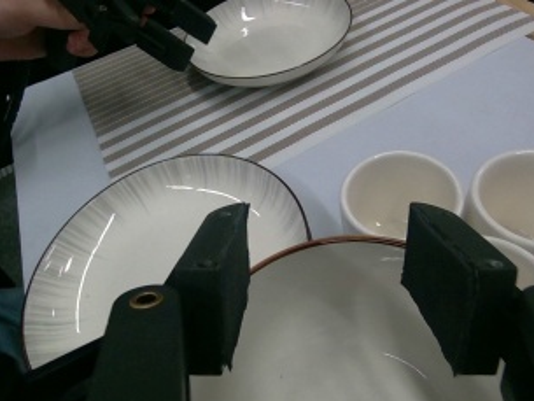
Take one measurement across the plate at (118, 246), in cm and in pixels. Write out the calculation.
Real size ≈ 17.5 cm
Edges: (27, 296), (278, 179)
Size in the image = √((278 − 27)² + (296 − 179)²) = 277 px
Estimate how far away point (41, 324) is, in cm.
23.0
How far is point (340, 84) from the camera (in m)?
0.37
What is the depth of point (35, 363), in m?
0.21
